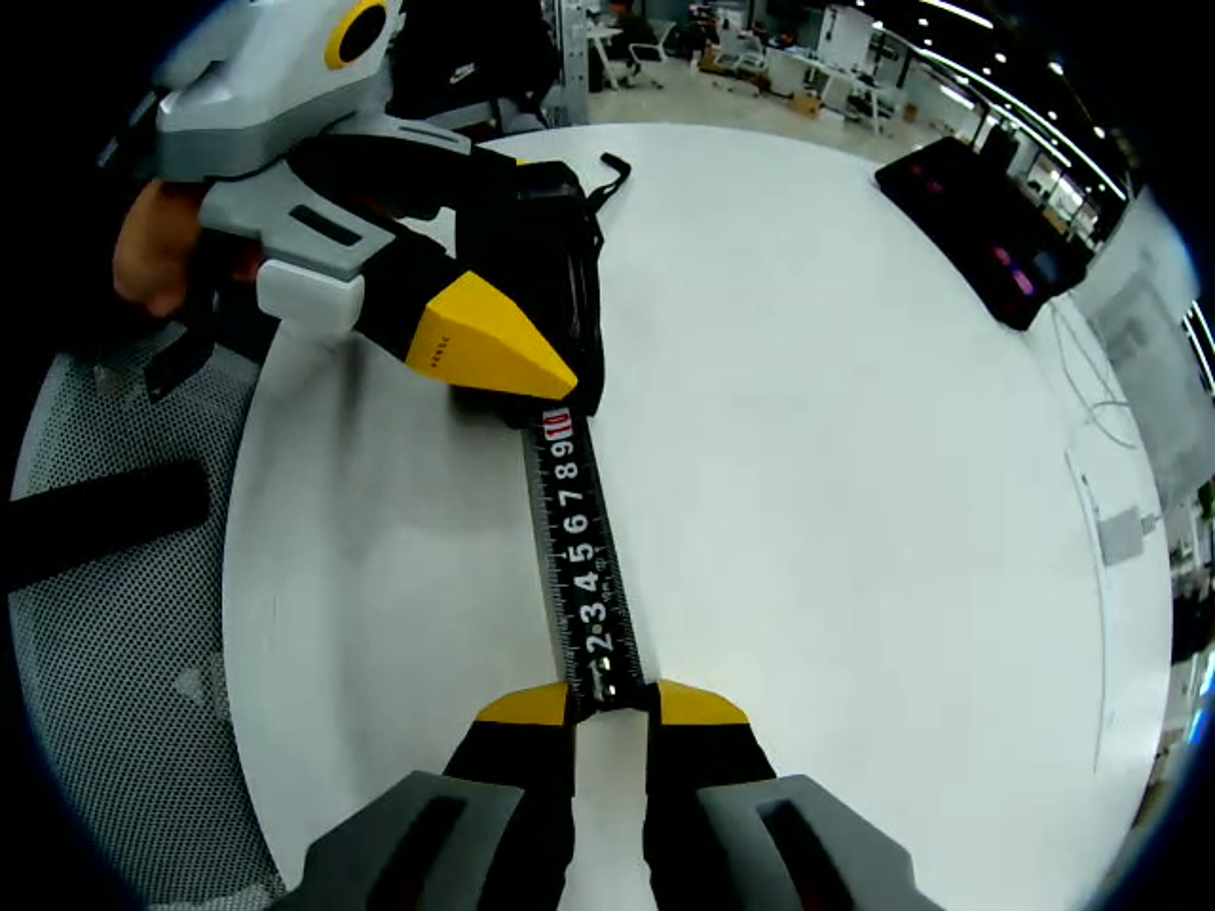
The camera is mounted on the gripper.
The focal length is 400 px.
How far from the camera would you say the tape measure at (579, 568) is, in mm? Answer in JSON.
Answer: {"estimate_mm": 118}
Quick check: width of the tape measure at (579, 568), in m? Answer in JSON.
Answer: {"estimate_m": 0.023}
